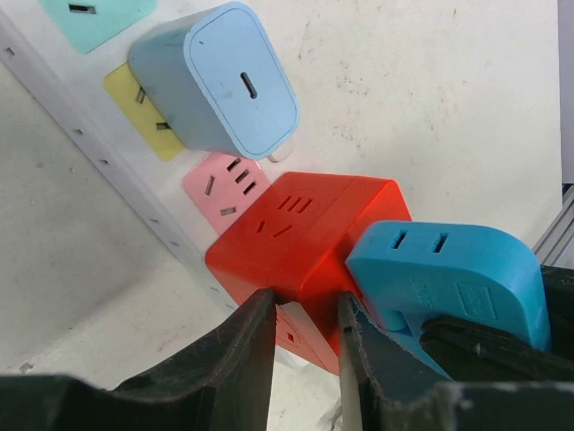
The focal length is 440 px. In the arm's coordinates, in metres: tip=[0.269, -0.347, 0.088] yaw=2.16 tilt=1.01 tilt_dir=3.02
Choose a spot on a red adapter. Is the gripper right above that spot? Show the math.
Red adapter: at (282, 250)
Where the gripper would land: (240, 278)
Error right in the image ≈ -0.001 m
Error up in the image ≈ 0.015 m
Image right, in the arm's axes = (cos(yaw), sin(yaw)) = (cos(2.16), sin(2.16)) = (-0.556, 0.831)
Image up, in the arm's axes = (-sin(yaw), cos(yaw)) = (-0.831, -0.556)
Move = error right × image right + error up × image up = -0.001 × (-0.556, 0.831) + 0.015 × (-0.831, -0.556) = (-0.012, -0.009) m
Target = tip + move = (0.269, -0.347) + (-0.012, -0.009) = (0.257, -0.356) m
Length of the move = √((-0.012)² + (-0.009)²) = 0.015 m
Lined up (within 0.02 m)? 0.015 < 0.02, so yes
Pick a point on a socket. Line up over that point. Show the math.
Socket: at (225, 182)
Where the gripper would land: (240, 278)
Error right in the image ≈ 0.002 m
Error up in the image ≈ 0.037 m
Image right, in the arm's axes = (cos(yaw), sin(yaw)) = (cos(2.16), sin(2.16)) = (-0.556, 0.831)
Image up, in the arm's axes = (-sin(yaw), cos(yaw)) = (-0.831, -0.556)
Move = error right × image right + error up × image up = 0.002 × (-0.556, 0.831) + 0.037 × (-0.831, -0.556) = (-0.032, -0.019) m
Target = tip + move = (0.269, -0.347) + (-0.032, -0.019) = (0.237, -0.366) m
Length of the move = √((-0.032)² + (-0.019)²) = 0.037 m
Lined up before moving (within 0.02 m)? 0.037 ≥ 0.02, so no
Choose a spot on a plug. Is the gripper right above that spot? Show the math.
Plug: at (207, 70)
Where the gripper would land: (240, 278)
Error right in the image ≈ -0.030 m
Error up in the image ≈ 0.070 m
Image right, in the arm's axes = (cos(yaw), sin(yaw)) = (cos(2.16), sin(2.16)) = (-0.556, 0.831)
Image up, in the arm's axes = (-sin(yaw), cos(yaw)) = (-0.831, -0.556)
Move = error right × image right + error up × image up = -0.030 × (-0.556, 0.831) + 0.070 × (-0.831, -0.556) = (-0.041, -0.064) m
Target = tip + move = (0.269, -0.347) + (-0.041, -0.064) = (0.228, -0.411) m
Length of the move = √((-0.041)² + (-0.064)²) = 0.076 m
Lined up (within 0.02 m)? 0.076 ≥ 0.02, so no
